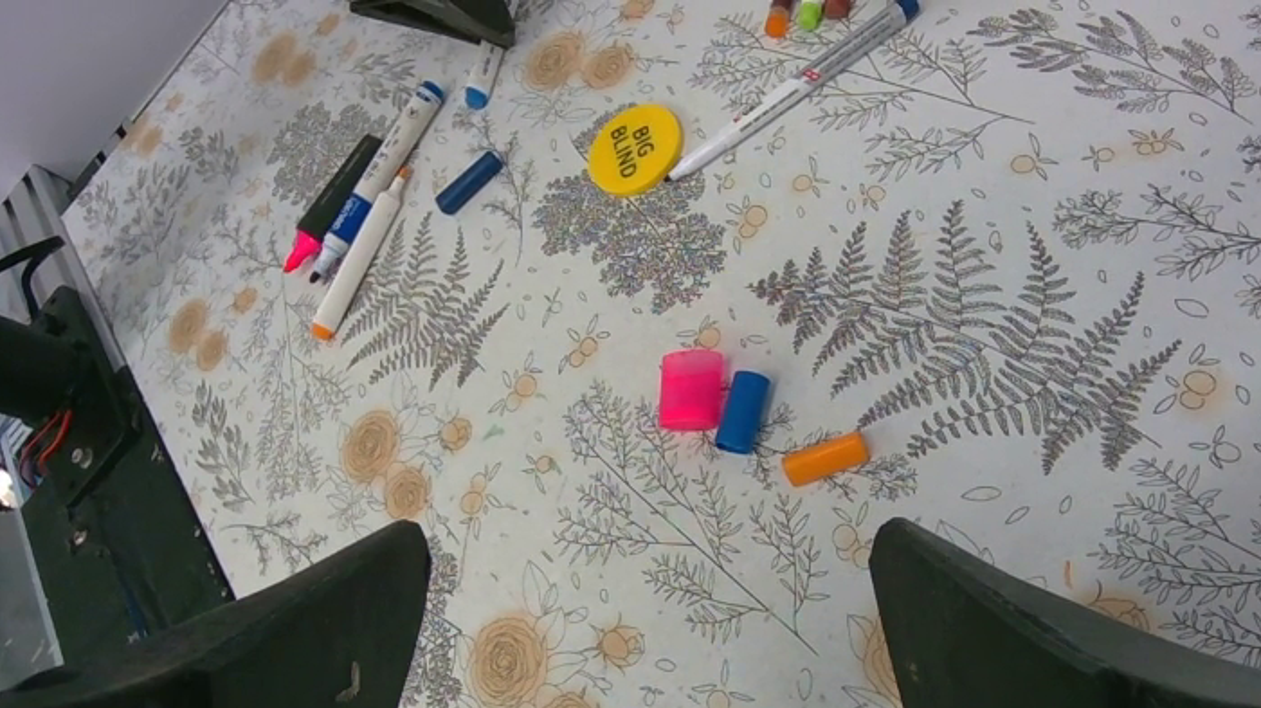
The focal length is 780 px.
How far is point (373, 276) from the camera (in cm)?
45.0
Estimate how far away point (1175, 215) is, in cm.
26.9
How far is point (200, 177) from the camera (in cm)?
57.4
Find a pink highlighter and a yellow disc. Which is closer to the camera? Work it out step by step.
Pink highlighter: pixel (690, 368), depth ≈ 31.9 cm
Yellow disc: pixel (636, 148), depth ≈ 38.2 cm
Depths: 31.9 < 38.2
Closer: pink highlighter
